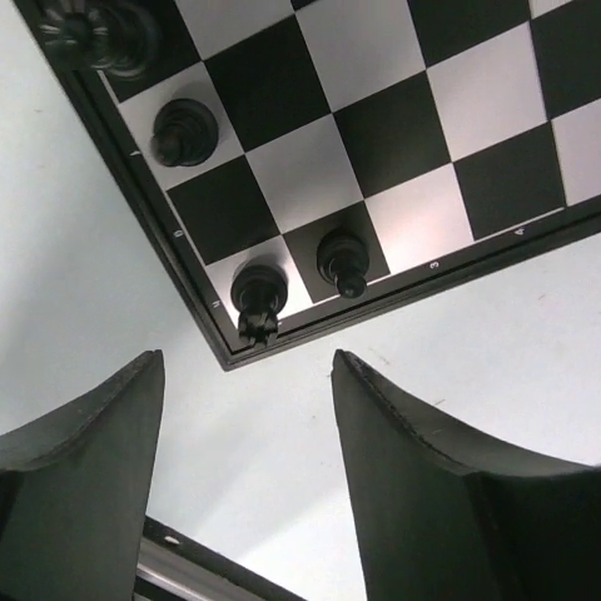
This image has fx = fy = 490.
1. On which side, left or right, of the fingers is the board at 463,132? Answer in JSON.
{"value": "right"}
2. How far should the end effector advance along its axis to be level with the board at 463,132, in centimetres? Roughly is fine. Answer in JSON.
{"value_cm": 8}
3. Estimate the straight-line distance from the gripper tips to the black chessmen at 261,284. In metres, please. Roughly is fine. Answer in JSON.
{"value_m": 0.06}
